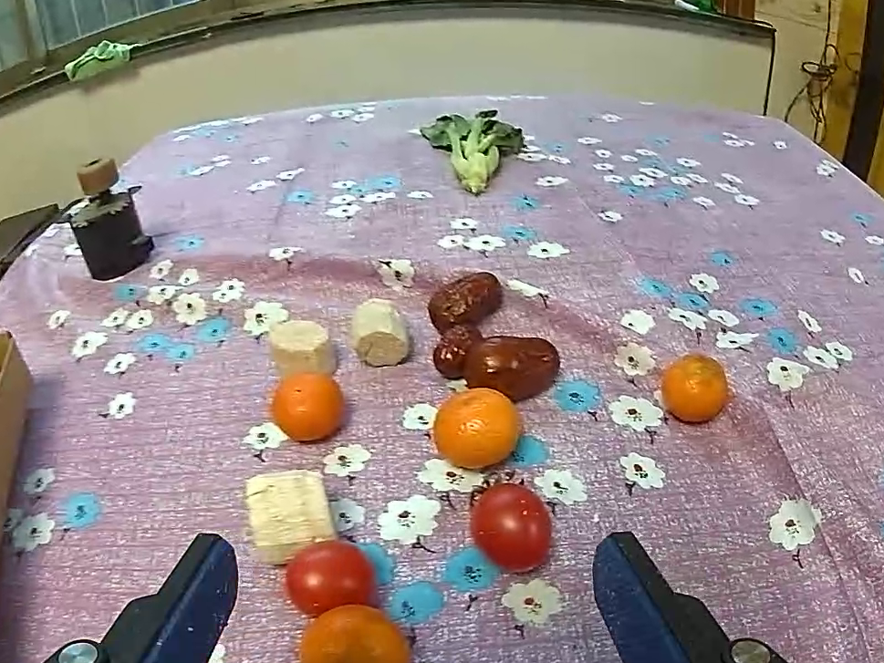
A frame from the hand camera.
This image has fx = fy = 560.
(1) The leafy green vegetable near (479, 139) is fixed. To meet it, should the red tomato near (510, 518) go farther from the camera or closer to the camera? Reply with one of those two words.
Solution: farther
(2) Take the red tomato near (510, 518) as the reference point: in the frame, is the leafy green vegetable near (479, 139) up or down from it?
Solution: up
